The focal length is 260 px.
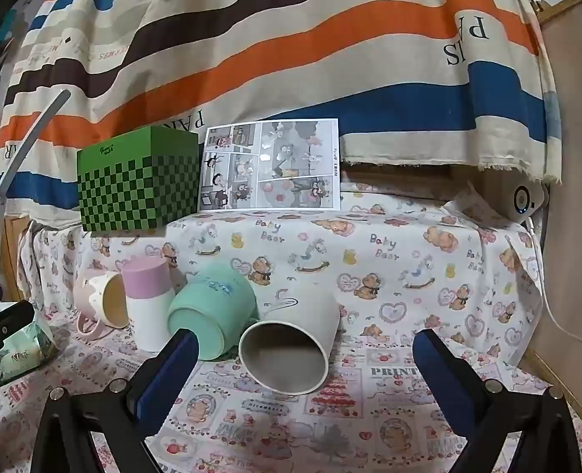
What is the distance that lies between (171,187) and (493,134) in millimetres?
393

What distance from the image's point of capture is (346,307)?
30.6 centimetres

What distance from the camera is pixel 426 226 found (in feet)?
0.905

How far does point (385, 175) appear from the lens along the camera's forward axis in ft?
1.272

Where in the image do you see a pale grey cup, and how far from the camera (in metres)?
(290, 344), 0.279 metres

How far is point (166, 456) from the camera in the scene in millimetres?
128

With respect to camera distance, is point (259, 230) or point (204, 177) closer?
point (259, 230)

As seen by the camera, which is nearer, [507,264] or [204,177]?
[507,264]

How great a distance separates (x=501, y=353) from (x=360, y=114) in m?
0.439

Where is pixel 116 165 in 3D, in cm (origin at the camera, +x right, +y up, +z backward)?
(-23.8, 10.1, -28.3)

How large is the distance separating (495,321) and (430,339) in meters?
0.315

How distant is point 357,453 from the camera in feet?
0.458

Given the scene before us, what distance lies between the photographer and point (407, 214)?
0.354 metres

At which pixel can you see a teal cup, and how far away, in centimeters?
(212, 308), 24.4 centimeters

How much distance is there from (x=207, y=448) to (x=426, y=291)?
11.47 inches

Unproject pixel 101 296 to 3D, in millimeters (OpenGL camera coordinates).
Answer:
(-261, -75, -275)

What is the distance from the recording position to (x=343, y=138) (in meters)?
0.384

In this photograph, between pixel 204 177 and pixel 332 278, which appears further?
pixel 204 177

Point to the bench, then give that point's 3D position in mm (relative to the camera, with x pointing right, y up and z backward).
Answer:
(390, 413), at (88, -157, -177)

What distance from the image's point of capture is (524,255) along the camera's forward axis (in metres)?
0.234
